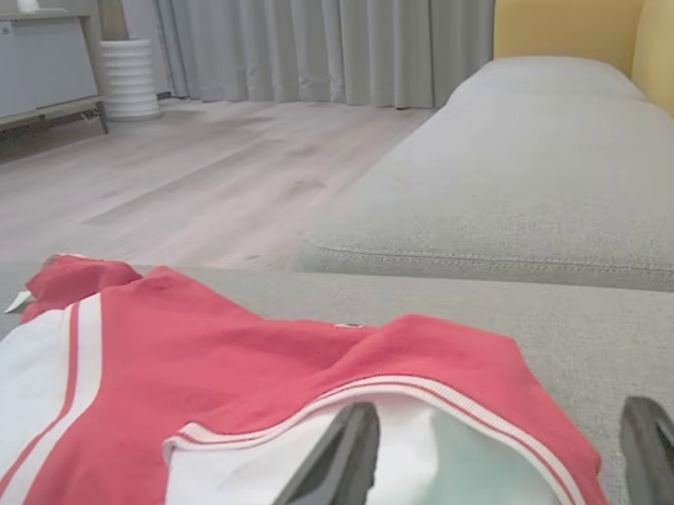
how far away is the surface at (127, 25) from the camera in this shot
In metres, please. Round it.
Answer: 3.7
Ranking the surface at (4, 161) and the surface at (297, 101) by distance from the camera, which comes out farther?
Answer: surface at (297, 101)
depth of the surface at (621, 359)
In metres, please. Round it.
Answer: 0.3
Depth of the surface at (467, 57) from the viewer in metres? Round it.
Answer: 3.6
